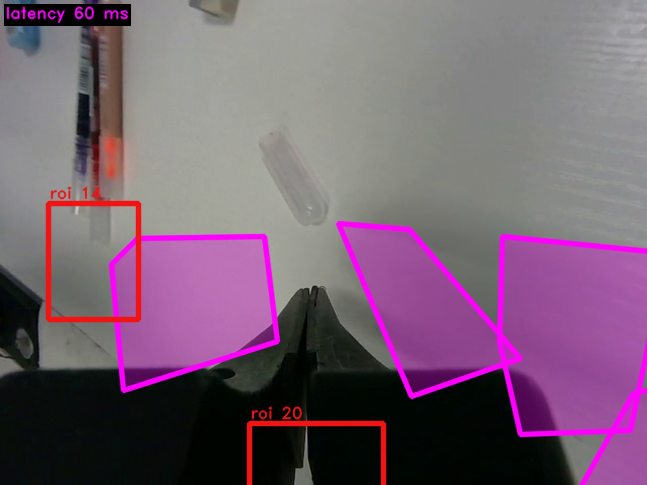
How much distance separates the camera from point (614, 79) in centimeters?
11.6 cm

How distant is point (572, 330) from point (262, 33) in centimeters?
17.5 cm

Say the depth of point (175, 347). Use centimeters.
24.9 cm

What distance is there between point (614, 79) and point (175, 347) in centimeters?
24.9 cm

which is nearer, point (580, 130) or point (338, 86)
point (580, 130)

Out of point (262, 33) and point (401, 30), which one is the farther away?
point (262, 33)

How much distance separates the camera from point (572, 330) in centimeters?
13.0 cm

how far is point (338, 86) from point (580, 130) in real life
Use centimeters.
9.0 cm

